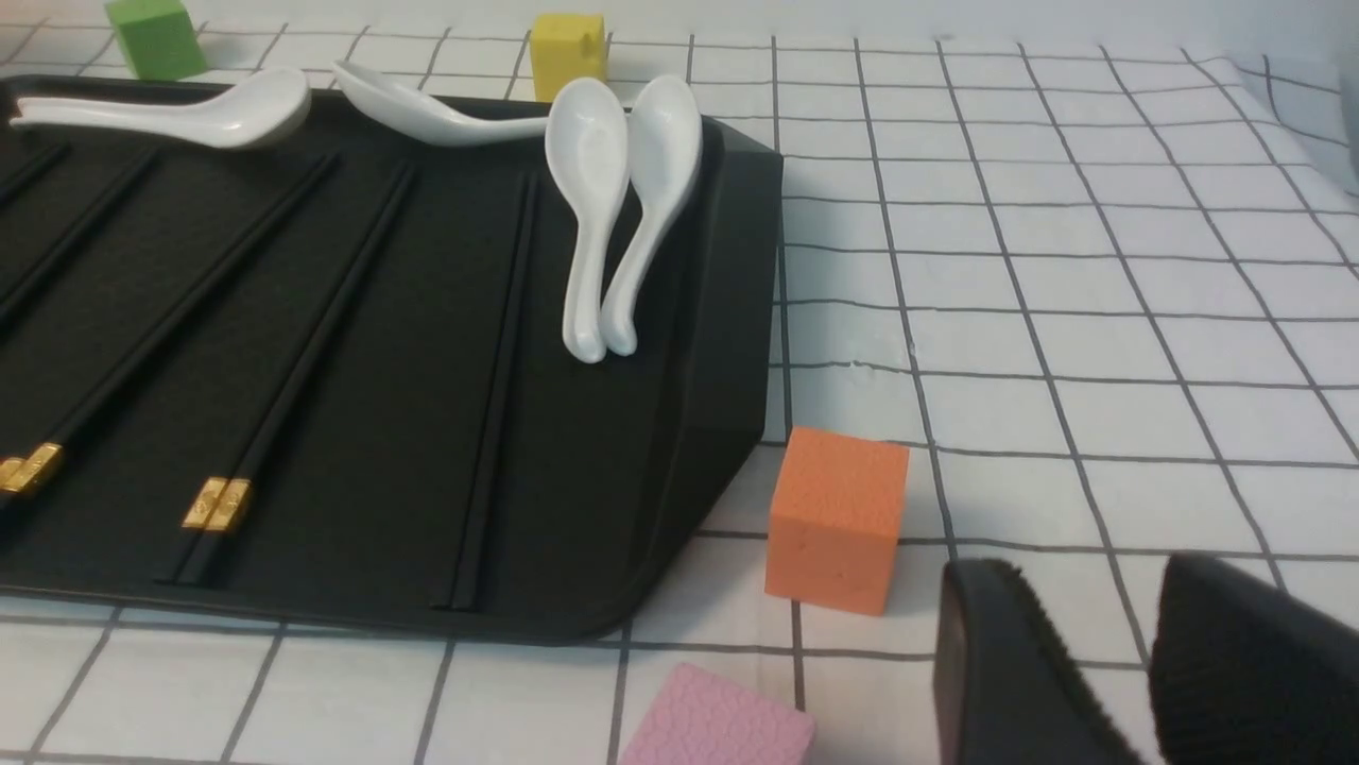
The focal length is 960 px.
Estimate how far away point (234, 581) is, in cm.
30.0
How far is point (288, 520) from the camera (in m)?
0.32
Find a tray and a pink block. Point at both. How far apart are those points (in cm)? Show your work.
Tray: at (723, 320), depth ~ 35.6 cm
Pink block: at (723, 724), depth ~ 23.0 cm
Difference in the image plane ~ 10.7 cm
Depth difference = 35.6 - 23.0 = 12.6 cm
Straight-line distance = sqrt(difference in the image plane**2 + depth difference**2) = sqrt(10.7**2 + 12.6**2) = 16.5 cm
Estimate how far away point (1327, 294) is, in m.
0.41
